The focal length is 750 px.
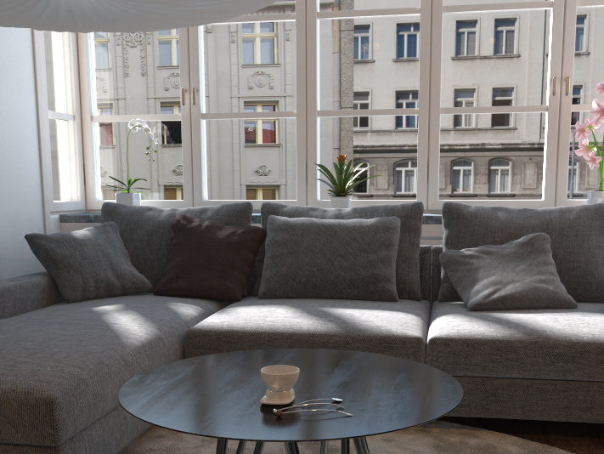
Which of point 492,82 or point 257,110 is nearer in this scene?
point 492,82

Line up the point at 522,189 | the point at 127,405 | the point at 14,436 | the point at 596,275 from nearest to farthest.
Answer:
the point at 127,405
the point at 14,436
the point at 596,275
the point at 522,189

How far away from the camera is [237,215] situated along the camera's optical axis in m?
3.85

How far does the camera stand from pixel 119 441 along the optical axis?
2.40 m

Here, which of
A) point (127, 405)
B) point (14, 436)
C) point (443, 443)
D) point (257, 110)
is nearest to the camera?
point (127, 405)

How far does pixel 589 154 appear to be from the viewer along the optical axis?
4010mm

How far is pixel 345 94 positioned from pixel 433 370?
192 feet

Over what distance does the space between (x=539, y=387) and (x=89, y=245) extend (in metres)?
2.17

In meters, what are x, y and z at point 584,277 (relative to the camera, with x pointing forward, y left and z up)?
(3.41, -1.28, -0.23)

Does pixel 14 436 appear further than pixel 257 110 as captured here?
No

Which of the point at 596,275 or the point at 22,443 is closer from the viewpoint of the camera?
the point at 22,443

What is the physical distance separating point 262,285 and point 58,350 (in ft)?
4.24

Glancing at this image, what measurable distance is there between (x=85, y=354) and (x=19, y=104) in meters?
2.05

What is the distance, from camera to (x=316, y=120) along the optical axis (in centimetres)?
436

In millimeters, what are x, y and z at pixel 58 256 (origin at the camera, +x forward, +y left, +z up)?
(3529, 1141, -139)

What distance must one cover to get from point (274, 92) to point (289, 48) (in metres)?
3.45

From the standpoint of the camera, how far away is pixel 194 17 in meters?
2.28

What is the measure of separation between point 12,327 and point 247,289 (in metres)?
1.35

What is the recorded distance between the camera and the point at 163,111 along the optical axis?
63.7m

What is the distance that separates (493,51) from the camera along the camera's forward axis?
56.2 m

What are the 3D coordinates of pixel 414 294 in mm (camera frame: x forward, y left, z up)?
(3570, -539, -322)

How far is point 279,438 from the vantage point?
1444 millimetres

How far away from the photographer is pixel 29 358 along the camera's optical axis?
232cm
